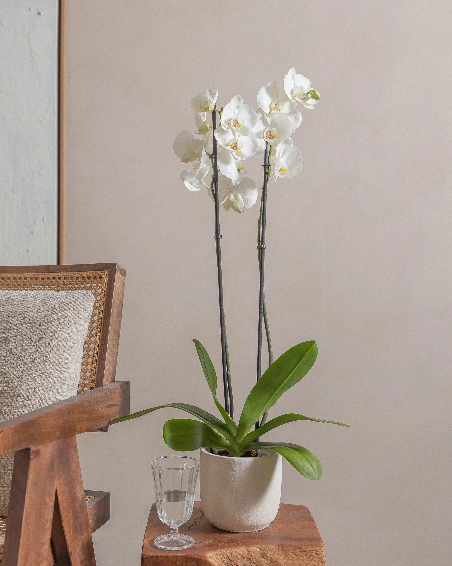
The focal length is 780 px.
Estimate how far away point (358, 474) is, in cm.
174.2
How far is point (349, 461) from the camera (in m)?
1.745
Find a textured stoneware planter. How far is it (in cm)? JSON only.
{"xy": [240, 490], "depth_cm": 122.9}
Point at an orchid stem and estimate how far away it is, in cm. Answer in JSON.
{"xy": [218, 269], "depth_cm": 133.5}
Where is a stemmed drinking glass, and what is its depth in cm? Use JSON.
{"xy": [174, 497], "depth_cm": 122.8}
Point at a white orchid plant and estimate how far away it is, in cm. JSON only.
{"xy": [242, 195], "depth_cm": 128.4}
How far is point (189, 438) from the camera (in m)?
1.257
